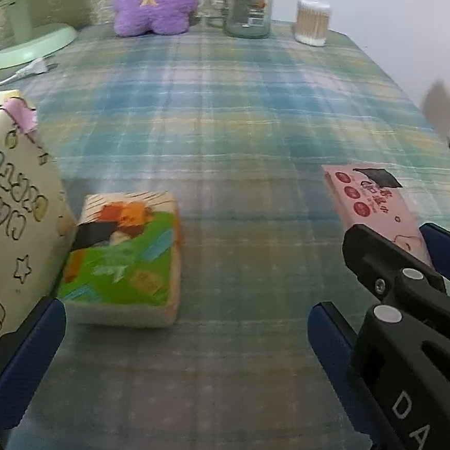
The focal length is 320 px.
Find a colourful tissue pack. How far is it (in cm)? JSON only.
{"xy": [122, 274], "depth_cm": 14.0}
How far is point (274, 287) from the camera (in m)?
0.162
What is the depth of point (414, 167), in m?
0.225
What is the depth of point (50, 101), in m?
0.311
